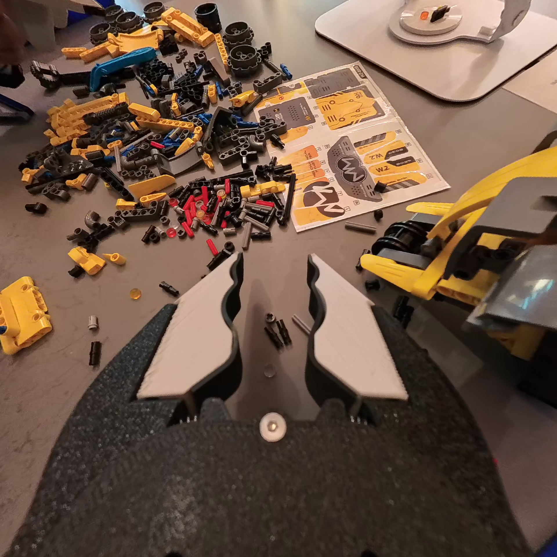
relative depth point (497,5) wrt the sticker sheet @ (346,144) - 4.4 cm.
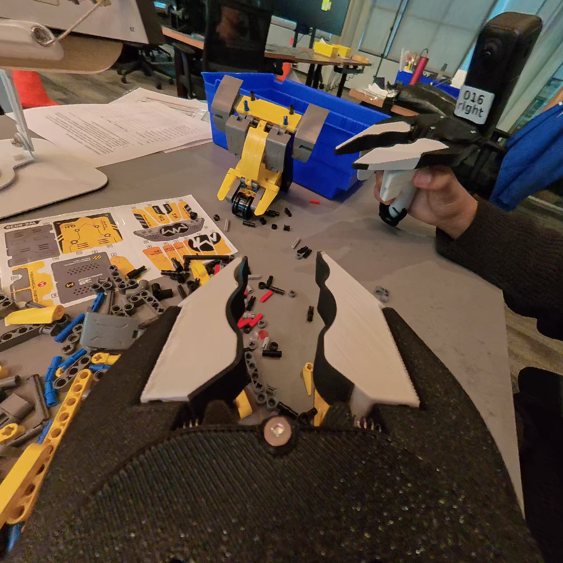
relative depth point (508,203) wrt the blue bin @ (328,136) - 104.9 cm.
